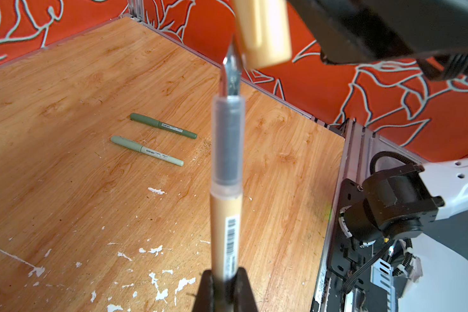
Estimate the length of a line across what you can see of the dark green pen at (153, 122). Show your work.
True span ≈ 14.0 cm
Endpoints: (130, 115), (196, 137)
Span in pixels = √((196 - 130)² + (137 - 115)²) = 70 px
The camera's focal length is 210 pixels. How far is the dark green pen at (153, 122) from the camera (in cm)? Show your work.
Depth = focal length × true span / span in pixels = 210 × 14.0 / 70 = 42.0 cm
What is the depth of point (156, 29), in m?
0.68
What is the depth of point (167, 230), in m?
0.34
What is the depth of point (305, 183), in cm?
44.3
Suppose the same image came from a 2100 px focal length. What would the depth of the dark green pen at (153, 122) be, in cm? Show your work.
Depth = focal length × true span / span in pixels = 2100 × 14.0 / 70 = 420.0 cm
